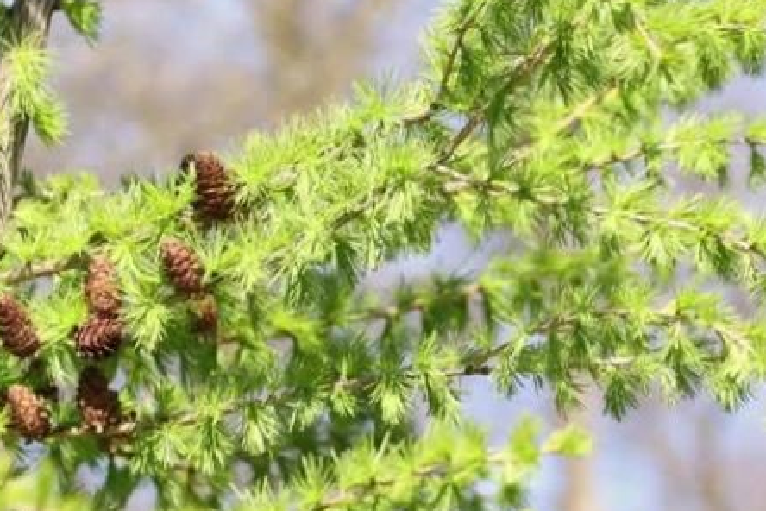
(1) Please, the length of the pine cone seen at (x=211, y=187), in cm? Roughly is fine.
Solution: ~3 centimeters
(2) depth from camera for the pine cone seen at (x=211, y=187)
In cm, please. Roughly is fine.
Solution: ~106 centimeters
